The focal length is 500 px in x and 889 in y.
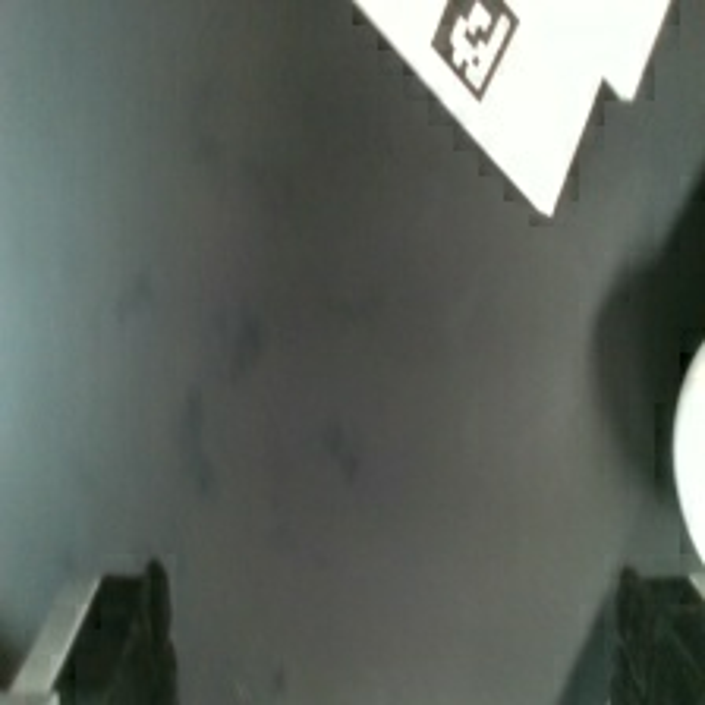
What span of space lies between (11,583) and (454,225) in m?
0.185

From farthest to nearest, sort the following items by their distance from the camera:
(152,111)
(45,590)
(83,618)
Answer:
1. (45,590)
2. (152,111)
3. (83,618)

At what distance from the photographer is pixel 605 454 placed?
0.630 ft

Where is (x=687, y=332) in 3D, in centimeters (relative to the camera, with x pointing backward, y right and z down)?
(-18.7, 12.4, -0.3)

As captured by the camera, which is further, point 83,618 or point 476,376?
point 476,376

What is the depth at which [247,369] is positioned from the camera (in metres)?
0.183

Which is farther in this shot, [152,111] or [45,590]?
[45,590]

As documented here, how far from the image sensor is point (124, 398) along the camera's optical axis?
183mm

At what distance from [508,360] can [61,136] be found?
0.164m

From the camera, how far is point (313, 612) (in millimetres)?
197

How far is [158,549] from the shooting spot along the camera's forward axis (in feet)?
0.627

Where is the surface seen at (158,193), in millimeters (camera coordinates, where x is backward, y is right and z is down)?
(-174, -69, -30)

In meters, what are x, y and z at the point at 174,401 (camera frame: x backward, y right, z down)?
(-0.184, -0.067, 0.011)

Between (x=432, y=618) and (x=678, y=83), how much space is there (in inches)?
5.59

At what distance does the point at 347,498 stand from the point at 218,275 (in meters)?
0.067

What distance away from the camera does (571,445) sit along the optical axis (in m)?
0.191

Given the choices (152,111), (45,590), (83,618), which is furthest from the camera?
(45,590)

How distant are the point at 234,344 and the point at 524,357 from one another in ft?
0.352

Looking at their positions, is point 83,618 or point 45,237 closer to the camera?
point 83,618

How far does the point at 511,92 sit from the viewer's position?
0.173m

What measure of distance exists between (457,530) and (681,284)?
97 mm

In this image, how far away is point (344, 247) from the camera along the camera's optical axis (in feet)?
0.585

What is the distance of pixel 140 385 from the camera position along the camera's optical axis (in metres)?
0.183
